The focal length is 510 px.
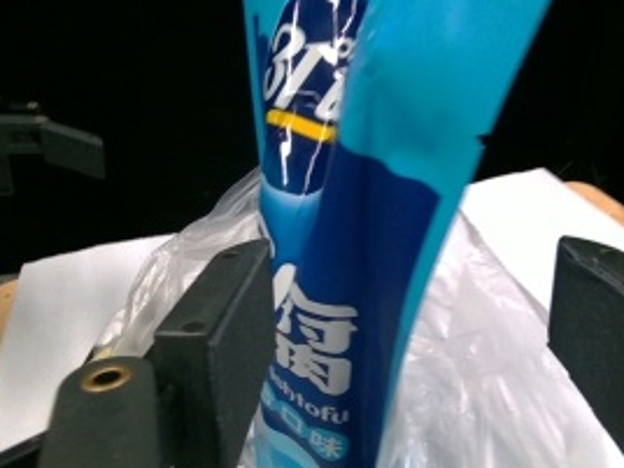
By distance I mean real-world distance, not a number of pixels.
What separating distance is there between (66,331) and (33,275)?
0.256 feet

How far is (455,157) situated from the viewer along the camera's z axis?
87 mm

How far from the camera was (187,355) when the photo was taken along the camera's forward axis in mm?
69

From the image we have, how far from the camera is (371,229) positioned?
114mm

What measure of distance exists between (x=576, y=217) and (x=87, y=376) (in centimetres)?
46.9

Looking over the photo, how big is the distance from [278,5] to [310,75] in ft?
0.109

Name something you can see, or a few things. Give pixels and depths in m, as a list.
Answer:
- pouch (366, 227): 0.117 m

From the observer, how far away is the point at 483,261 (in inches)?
10.32

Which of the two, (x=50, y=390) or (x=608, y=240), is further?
(x=608, y=240)

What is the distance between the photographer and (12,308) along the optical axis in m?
0.384

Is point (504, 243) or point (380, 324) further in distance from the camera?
point (504, 243)

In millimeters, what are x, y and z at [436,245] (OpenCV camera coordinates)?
(25, 2, 97)

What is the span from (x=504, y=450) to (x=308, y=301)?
158mm

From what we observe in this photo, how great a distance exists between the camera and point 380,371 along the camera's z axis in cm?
12.9

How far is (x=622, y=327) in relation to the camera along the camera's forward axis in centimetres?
7.3

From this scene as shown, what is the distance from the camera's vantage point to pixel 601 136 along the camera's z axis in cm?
131.3

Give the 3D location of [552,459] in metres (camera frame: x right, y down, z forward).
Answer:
(0.102, 0.095, 0.202)

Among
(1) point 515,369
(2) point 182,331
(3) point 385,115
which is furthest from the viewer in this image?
(1) point 515,369
